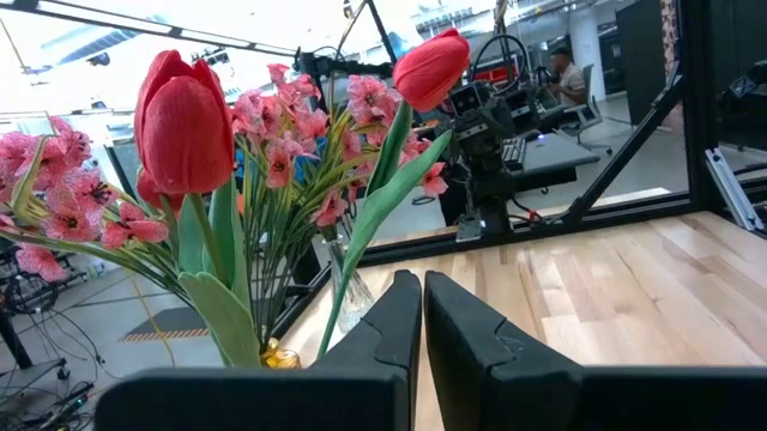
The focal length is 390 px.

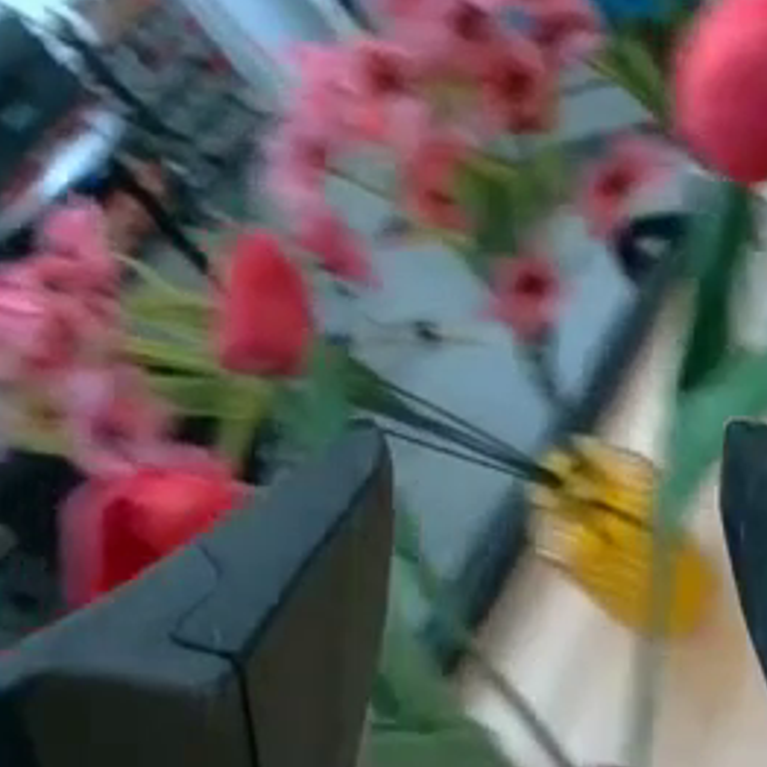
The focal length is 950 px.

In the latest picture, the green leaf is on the right.
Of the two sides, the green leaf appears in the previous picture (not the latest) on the left.
